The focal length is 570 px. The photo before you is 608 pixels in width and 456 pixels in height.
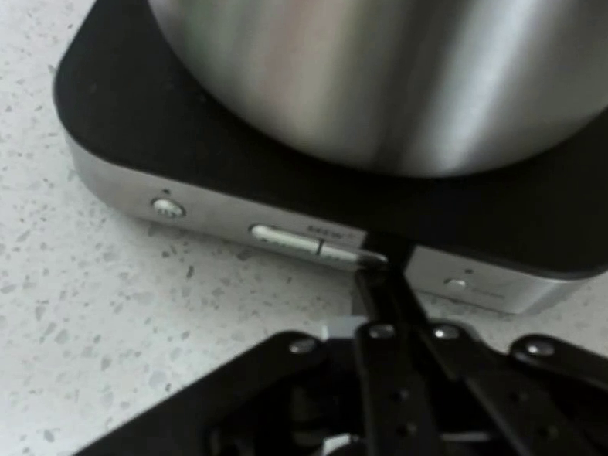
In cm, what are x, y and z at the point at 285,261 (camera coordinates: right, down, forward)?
(-0.6, 1.1, 18.4)

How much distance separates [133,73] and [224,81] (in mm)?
33

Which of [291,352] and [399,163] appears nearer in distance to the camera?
[291,352]

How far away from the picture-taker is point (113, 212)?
182 mm

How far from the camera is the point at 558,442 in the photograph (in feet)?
0.28

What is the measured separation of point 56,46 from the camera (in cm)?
21.2

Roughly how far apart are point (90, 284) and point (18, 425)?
0.144 ft

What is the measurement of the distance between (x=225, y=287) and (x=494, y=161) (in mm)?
86

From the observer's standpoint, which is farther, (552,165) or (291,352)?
(552,165)

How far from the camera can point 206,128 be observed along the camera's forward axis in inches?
6.26

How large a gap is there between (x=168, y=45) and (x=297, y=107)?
54mm

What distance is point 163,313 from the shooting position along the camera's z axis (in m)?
0.17

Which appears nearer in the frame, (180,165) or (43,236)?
(180,165)

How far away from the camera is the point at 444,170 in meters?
0.16

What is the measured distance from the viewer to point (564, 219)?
16.4 centimetres

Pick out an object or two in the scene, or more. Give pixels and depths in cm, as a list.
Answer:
- long split button (290, 239): 16.4 cm
- black base plate (123, 107): 15.8 cm
- round button (168, 207): 16.1 cm
- small button (456, 284): 16.6 cm

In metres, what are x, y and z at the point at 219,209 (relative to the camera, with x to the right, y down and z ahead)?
(-0.024, -0.005, 0.158)

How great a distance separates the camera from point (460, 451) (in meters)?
0.09
